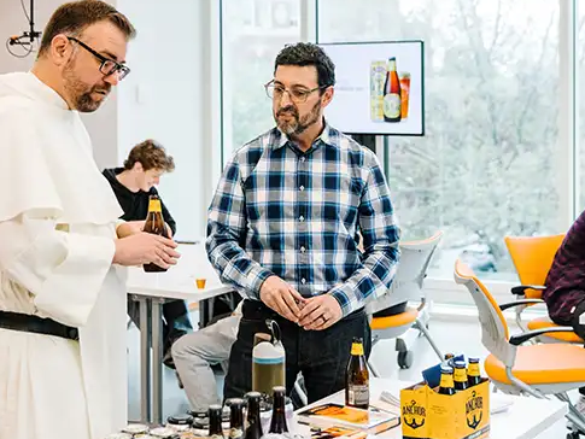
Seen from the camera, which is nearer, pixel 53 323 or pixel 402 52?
pixel 53 323

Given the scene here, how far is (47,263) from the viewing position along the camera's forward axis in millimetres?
2486

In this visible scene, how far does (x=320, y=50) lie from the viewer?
3306 millimetres

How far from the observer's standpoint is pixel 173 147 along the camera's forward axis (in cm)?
848

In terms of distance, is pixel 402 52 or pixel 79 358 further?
pixel 402 52

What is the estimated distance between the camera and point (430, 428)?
2553 mm

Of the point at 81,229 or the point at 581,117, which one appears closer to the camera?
the point at 81,229

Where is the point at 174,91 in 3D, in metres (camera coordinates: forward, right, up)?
(8.47, -0.91, 0.99)

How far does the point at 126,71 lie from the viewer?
2.68m

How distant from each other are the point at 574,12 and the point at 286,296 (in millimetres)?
5112

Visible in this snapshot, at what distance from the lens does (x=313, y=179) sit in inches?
131

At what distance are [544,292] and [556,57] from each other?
2787 mm

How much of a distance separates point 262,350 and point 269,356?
0.08 ft

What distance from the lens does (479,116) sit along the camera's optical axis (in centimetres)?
799

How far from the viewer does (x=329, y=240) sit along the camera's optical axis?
329 centimetres

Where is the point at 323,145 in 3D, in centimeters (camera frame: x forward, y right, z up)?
(335, 10, 23)

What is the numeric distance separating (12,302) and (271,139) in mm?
1074

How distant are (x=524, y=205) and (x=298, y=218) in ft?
16.0

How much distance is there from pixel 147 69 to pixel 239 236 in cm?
500

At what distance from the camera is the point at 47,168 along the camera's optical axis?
2.56m

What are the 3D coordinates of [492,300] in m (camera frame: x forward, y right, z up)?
(4.38, 0.80, -0.32)
